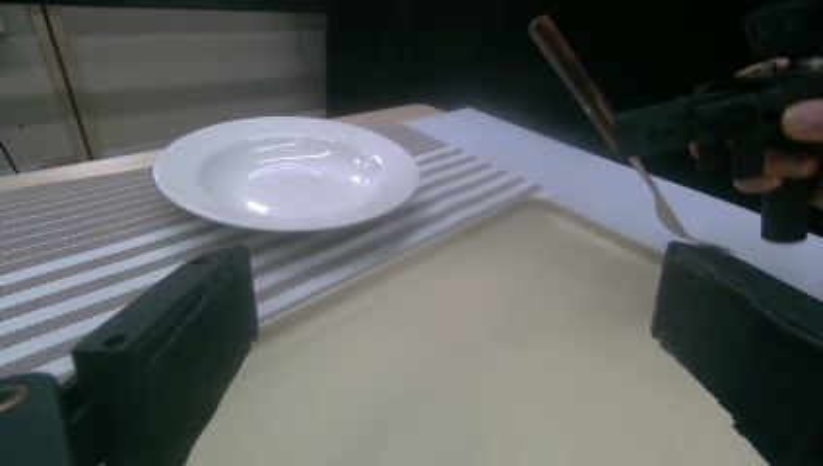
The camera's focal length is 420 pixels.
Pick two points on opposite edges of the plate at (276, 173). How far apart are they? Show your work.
Actual span ≈ 20.6 cm
Edges: (154, 173), (418, 173)
Span in pixels = 418 - 154 = 264 px
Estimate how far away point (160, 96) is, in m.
1.362
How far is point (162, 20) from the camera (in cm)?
127.8
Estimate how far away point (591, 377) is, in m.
0.244
